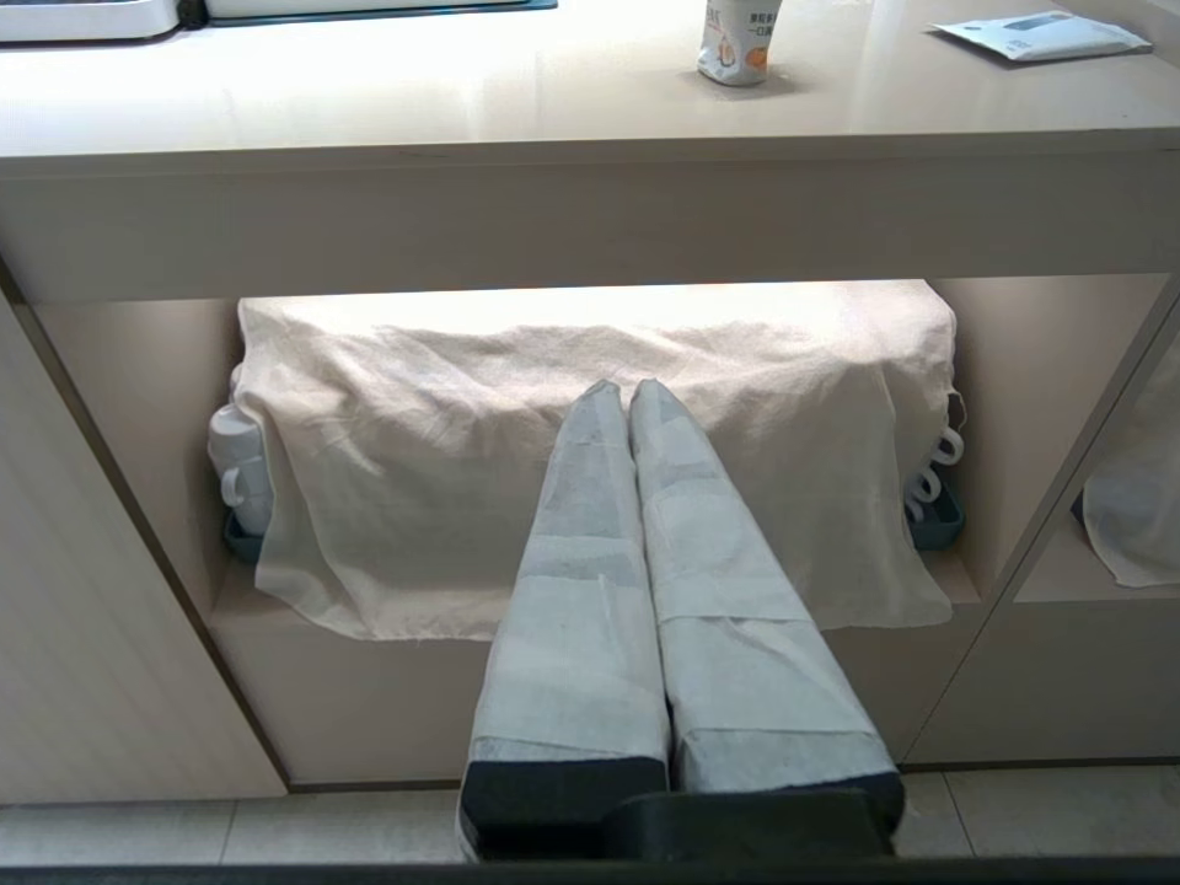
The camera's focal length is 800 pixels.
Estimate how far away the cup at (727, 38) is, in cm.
54.9
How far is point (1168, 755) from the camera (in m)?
1.095
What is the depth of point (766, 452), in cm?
79.9
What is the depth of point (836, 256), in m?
0.549
